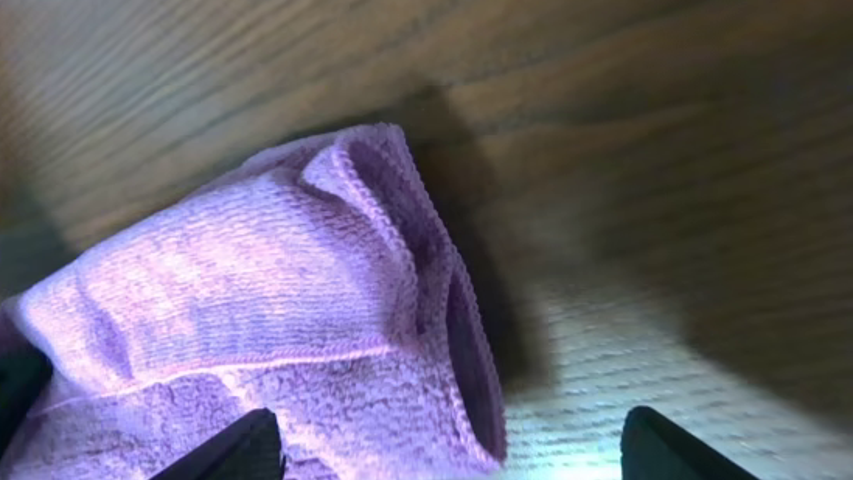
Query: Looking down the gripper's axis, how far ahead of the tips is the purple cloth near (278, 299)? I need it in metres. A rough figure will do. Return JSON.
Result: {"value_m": 0.05}
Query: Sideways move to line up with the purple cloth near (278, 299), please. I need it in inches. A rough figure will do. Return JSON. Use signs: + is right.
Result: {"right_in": -2}
